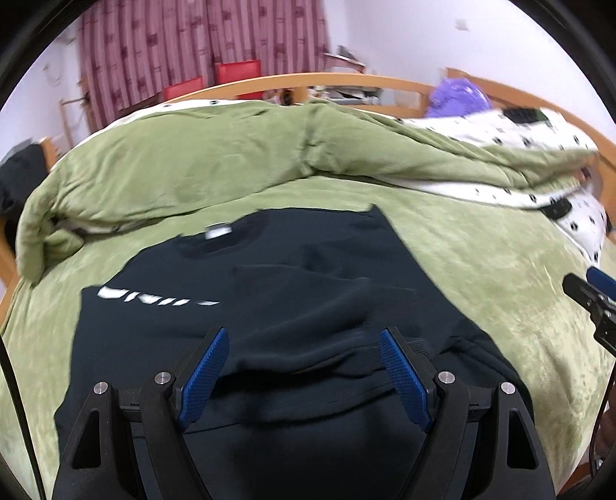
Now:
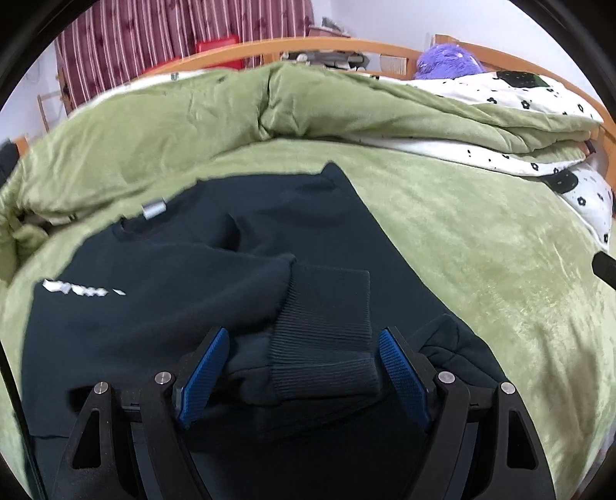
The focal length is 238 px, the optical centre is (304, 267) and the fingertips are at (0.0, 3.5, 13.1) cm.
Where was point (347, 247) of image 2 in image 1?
[394, 273]
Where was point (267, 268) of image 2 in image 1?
[358, 286]
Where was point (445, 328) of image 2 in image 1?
[464, 326]
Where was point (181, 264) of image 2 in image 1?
[290, 281]
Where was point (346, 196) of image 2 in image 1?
[389, 234]
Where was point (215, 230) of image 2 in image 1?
[297, 256]
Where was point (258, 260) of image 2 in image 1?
[343, 281]
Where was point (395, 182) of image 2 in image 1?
[420, 221]
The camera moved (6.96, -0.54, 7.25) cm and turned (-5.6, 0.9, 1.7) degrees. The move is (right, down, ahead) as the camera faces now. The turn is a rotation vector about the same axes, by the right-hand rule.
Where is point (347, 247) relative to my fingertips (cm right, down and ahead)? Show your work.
In image 1: (394, 273)
Lens distortion: too large to triangulate
Depth: about 21.0 cm
Right of the camera = (x - centre x) * depth / focal length = (347 - 304) * 21.0 / 238 = 3.8 cm
Down from the camera = (y - centre y) * depth / focal length = (247 - 267) * 21.0 / 238 = -1.8 cm
From the fingertips = (right, down, depth) - fingertips = (3.8, -1.8, 21.0) - (0.0, 3.5, 13.1) = (3.8, -5.3, 7.9) cm
Between the fingers? no
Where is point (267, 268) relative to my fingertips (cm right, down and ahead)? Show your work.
In image 1: (358, 286)
Lens distortion: small
Without the rotation = (358, 286) rotated by (5.6, -0.9, -1.7) degrees = (354, 261)
Shift in x = 354 - 267 = 87 px
Pixels from centre = 354 - 304 = 50 px
Depth = (focal length * move right - pixels from centre * move ahead) / shift = (238 * 6.96 - 50 * 7.25) / 87 = (1656.48 - 362.5) / 87 = 1293.98 / 87 = 14.9 cm
Right of the camera = (x - centre x) * depth / focal length = (267 - 304) * 14.9 / 238 = -2.3 cm
Down from the camera = (y - centre y) * depth / focal length = (268 - 267) * 14.9 / 238 = 0.1 cm
From the fingertips = (right, down, depth) - fingertips = (-2.3, 0.1, 14.9) - (0.0, 3.5, 13.1) = (-2.3, -3.4, 1.8) cm
Between the fingers? no
